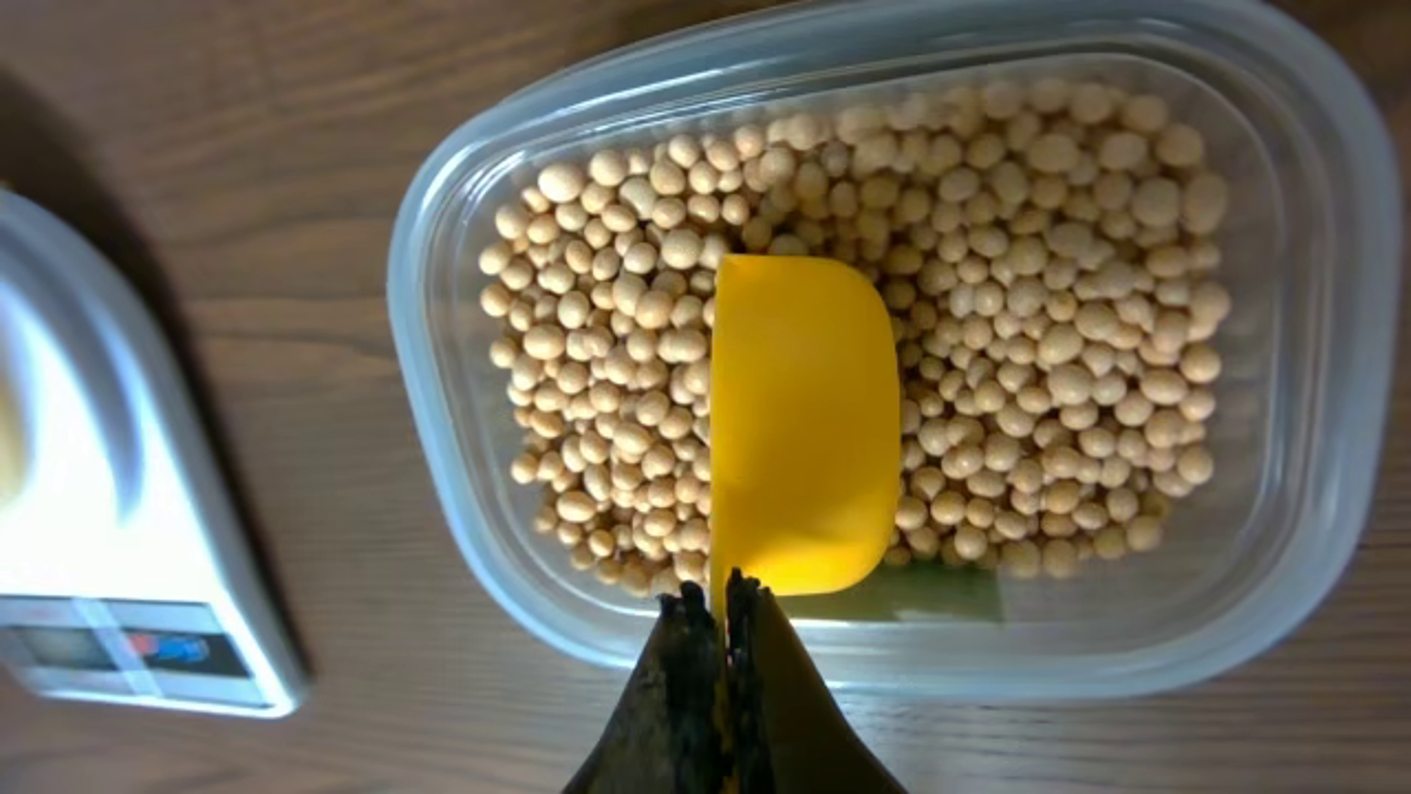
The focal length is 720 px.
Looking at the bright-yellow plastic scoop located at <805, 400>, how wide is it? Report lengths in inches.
Somewhere near 1.2 in.

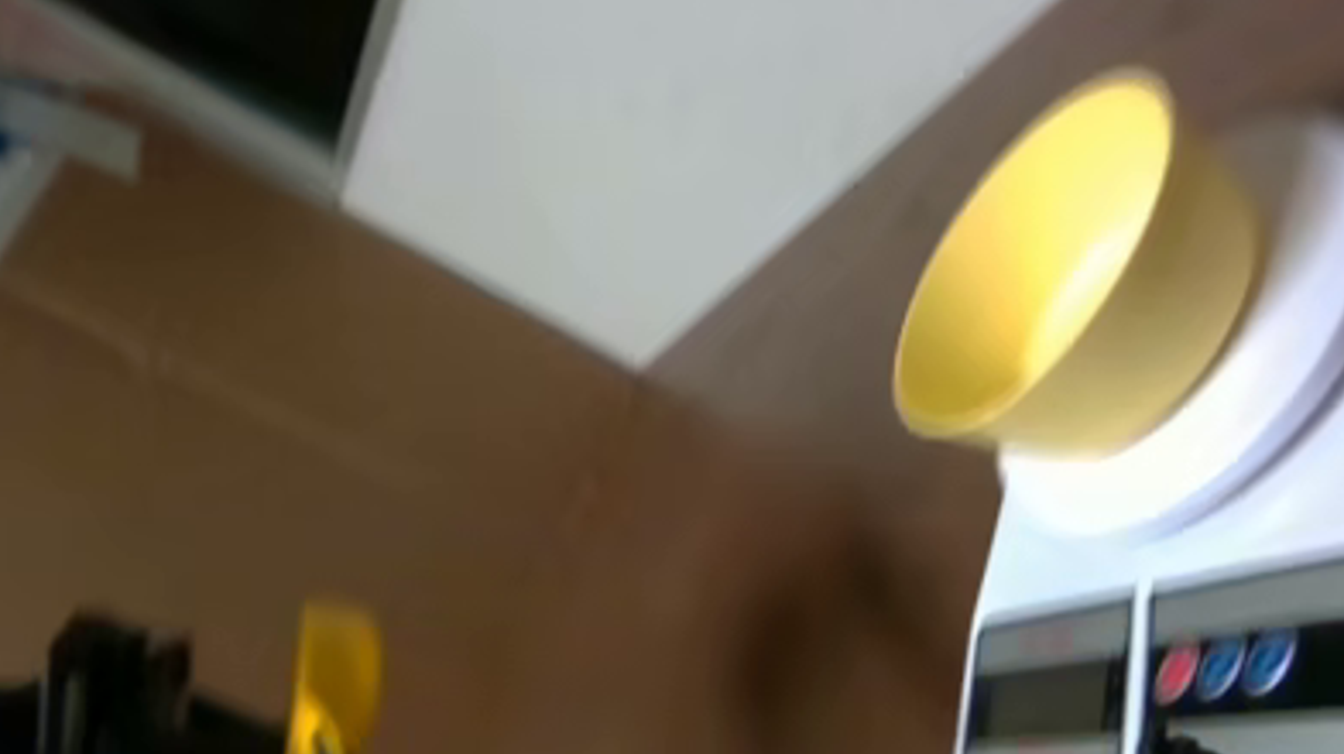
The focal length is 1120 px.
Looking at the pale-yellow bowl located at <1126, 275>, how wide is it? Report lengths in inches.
Somewhere near 4.0 in.

